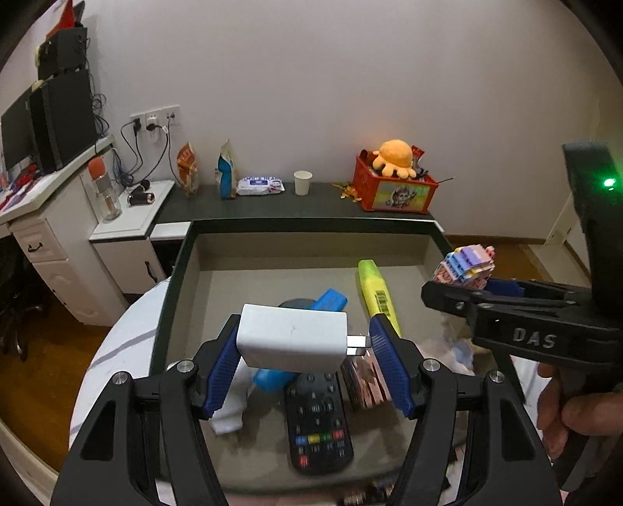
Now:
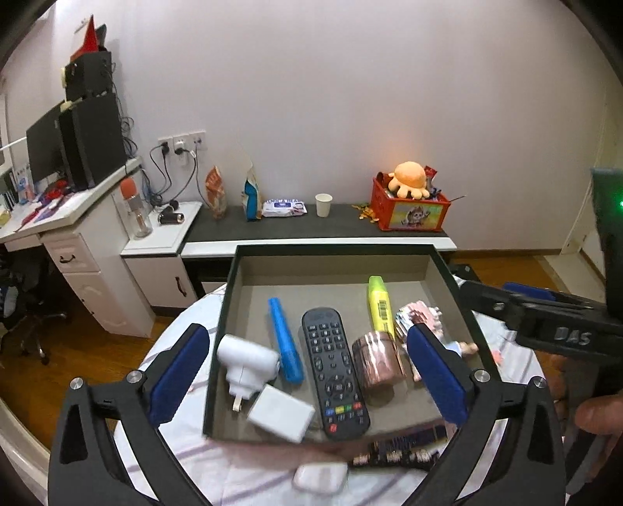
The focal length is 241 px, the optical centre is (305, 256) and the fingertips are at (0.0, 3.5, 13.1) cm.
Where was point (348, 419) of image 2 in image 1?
[325, 451]
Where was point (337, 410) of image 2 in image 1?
[310, 439]
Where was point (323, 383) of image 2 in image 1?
[295, 402]
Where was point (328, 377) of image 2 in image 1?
[302, 394]
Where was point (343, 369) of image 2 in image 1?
[324, 384]
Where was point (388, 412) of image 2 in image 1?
[380, 438]
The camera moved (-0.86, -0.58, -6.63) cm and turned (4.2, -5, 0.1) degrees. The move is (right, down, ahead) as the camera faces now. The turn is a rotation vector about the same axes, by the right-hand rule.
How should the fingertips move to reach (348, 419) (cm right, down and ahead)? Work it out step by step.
Match in image 1: (325, 451)
Lens distortion: too large to triangulate
Estimated depth ≈ 18.4 cm
Right of the camera ≈ 4.0 cm
Down from the camera ≈ 15.3 cm
From the fingertips = (right, down, depth) - fingertips = (4.0, 15.3, 18.4) - (0.0, 3.5, 13.1) = (4.0, 11.8, 5.3) cm
Would the fingertips close on that exact spot? no
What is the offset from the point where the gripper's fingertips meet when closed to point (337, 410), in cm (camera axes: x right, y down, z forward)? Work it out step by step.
Match in image 1: (310, 439)
Lens distortion: too large to triangulate
Estimated depth ≈ 19.1 cm
Right of the camera ≈ 3.0 cm
Down from the camera ≈ 14.5 cm
From the fingertips = (right, down, depth) - fingertips = (3.0, 14.5, 19.1) - (0.0, 3.5, 13.1) = (3.0, 11.0, 6.0) cm
Would the fingertips close on that exact spot? no
